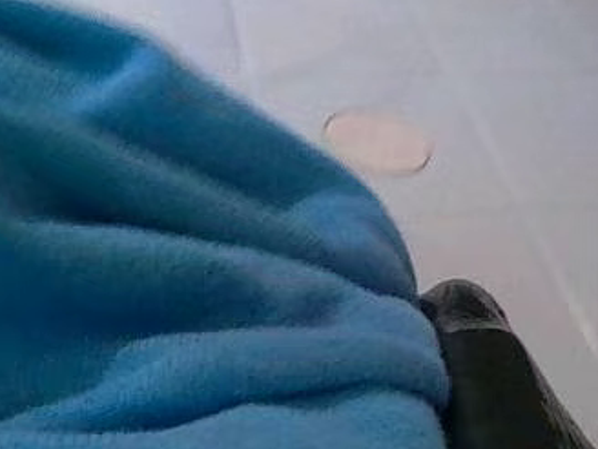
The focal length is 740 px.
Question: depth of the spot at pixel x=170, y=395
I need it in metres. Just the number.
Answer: 0.069

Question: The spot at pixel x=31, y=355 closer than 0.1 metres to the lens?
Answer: yes

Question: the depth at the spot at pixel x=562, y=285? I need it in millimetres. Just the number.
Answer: 272

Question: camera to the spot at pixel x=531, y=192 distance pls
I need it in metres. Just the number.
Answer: 0.316

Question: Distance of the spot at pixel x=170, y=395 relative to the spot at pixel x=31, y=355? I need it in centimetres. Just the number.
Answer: 1.7

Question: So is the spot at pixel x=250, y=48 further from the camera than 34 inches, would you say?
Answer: no

